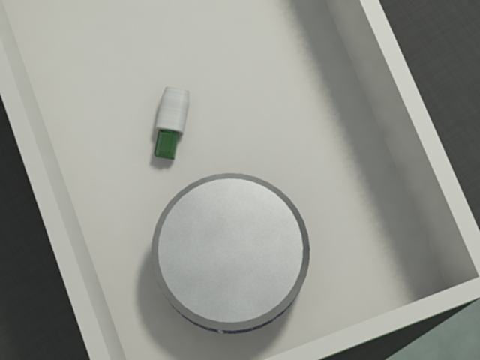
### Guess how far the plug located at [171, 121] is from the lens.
approx. 55.2 cm

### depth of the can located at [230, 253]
approx. 51.4 cm

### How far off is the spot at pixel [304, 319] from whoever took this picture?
approx. 54.1 cm

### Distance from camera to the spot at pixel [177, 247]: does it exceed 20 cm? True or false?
true

